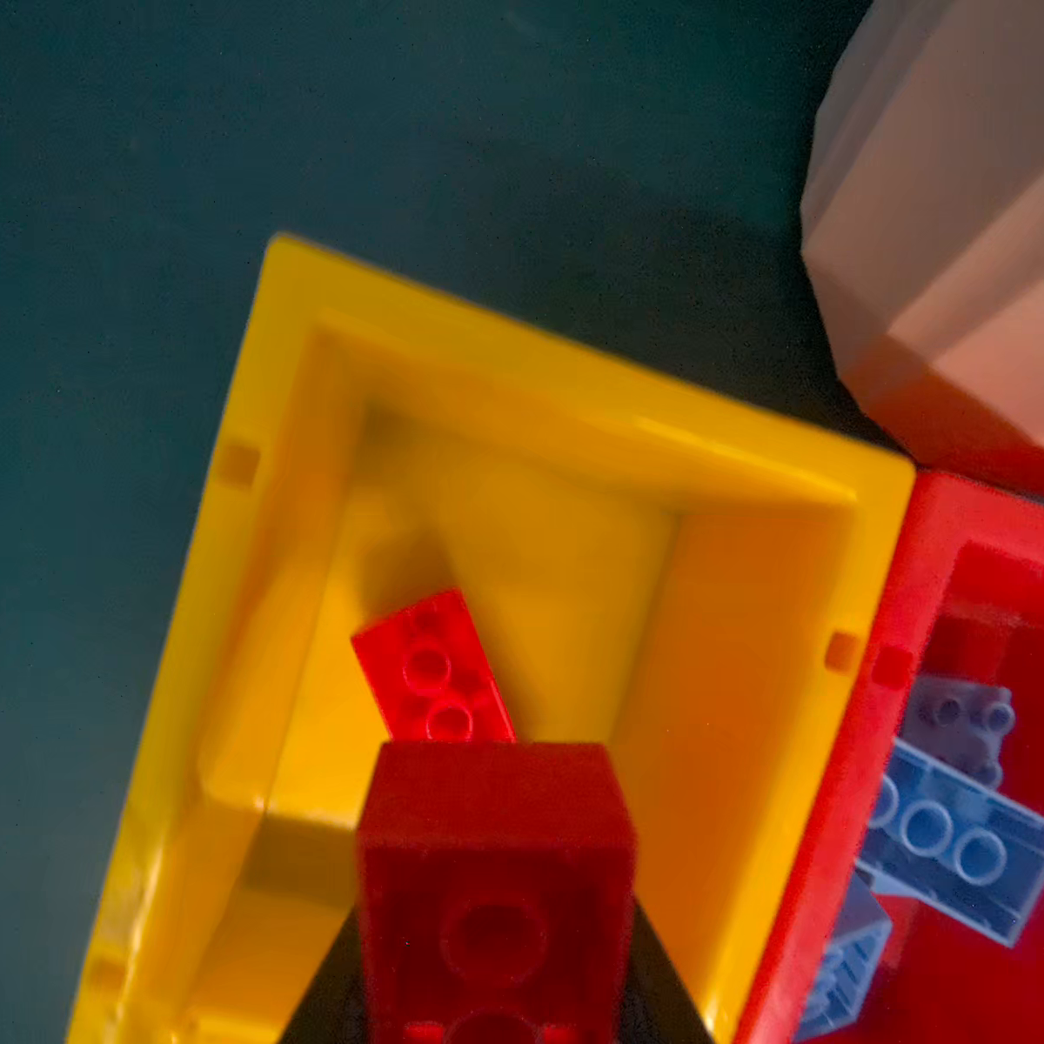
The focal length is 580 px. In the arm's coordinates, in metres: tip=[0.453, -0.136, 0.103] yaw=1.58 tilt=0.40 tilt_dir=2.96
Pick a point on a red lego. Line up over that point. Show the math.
Red lego: at (494, 832)
Spot straight below the gripper: (477, 901)
Error right in the image ~ -0.001 m
Error up in the image ~ 0.026 m
Image right, in the arm's axes = (cos(yaw), sin(yaw)) = (cos(1.58), sin(1.58)) = (-0.009, 1.000)
Image up, in the arm's axes = (-sin(yaw), cos(yaw)) = (-1.000, -0.009)
Move = error right * image right + error up * image up = -0.001 * (-0.009, 1.000) + 0.026 * (-1.000, -0.009) = (-0.026, -0.001) m
New position = tip + move = (0.453, -0.136) + (-0.026, -0.001) = (0.427, -0.137) m
Length of the move = sqrt((-0.026)**2 + (-0.001)**2) = 0.026 m
Lined up before the move (within 0.02 m)? 0.026 >= 0.02, so no
